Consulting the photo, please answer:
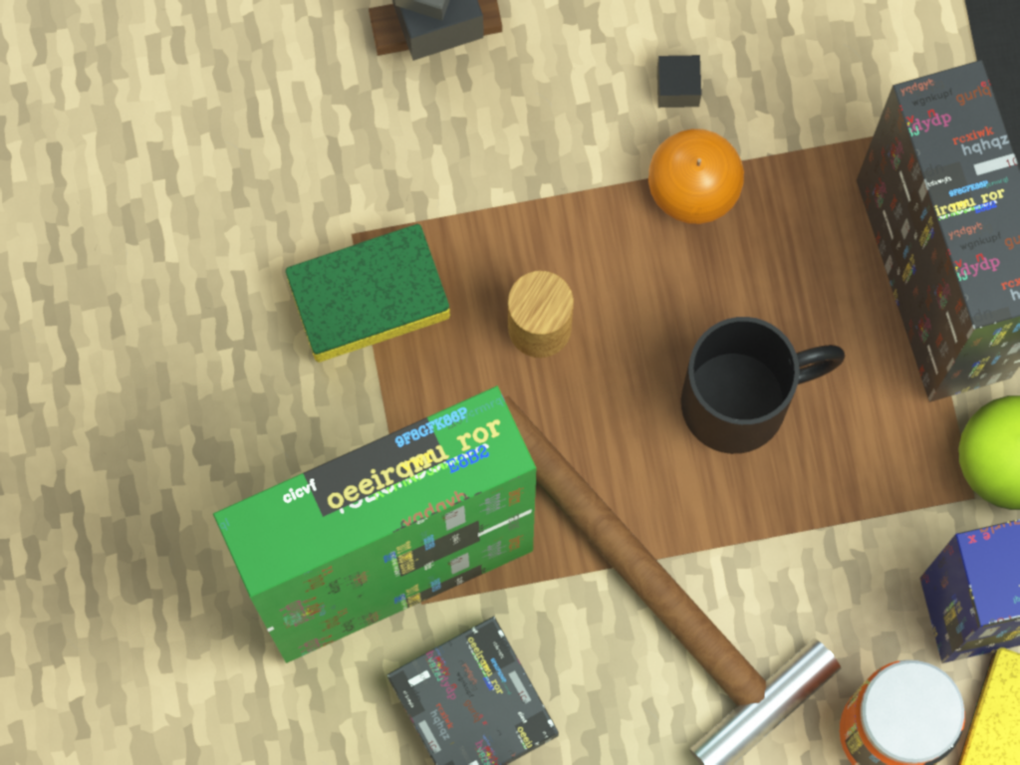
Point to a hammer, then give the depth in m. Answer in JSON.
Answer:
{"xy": [681, 614], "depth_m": 2.149}

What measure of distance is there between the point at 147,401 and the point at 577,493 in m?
0.296

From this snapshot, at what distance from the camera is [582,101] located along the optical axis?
224.9 cm

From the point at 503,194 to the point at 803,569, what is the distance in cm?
32.6

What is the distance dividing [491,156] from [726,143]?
6.48 inches

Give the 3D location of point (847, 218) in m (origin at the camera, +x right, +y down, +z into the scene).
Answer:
(0.229, -0.111, 2.230)

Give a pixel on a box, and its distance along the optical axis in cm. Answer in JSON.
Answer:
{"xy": [473, 700], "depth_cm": 213.7}

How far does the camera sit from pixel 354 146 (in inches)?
88.29

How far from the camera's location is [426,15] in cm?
218.8

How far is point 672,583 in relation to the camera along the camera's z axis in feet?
7.077

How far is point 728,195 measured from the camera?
86.07 inches

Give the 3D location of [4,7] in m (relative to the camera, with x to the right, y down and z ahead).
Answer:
(-0.348, -0.258, 2.263)

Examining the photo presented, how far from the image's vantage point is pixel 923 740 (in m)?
2.032

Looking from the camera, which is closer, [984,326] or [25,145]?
[984,326]

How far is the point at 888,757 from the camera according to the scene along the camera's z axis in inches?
80.37

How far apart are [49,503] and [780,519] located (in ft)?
1.600

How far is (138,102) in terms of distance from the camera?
7.379 feet

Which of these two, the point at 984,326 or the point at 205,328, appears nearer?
the point at 984,326
